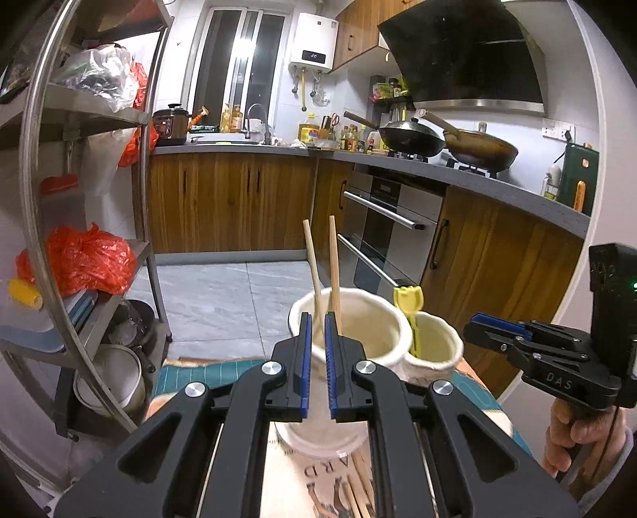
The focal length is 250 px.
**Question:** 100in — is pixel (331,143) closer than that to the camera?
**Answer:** Yep.

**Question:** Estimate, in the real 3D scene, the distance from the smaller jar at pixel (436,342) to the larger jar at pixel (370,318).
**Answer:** Around 3.7in.

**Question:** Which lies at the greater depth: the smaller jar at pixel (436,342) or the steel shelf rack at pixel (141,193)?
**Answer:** The steel shelf rack.

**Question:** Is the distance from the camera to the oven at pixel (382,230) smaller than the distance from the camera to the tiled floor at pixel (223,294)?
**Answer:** Yep.

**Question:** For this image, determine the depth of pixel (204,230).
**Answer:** Around 57.2in.

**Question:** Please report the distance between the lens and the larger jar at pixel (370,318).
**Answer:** Around 7.4in.

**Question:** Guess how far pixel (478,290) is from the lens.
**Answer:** Around 19.9in.

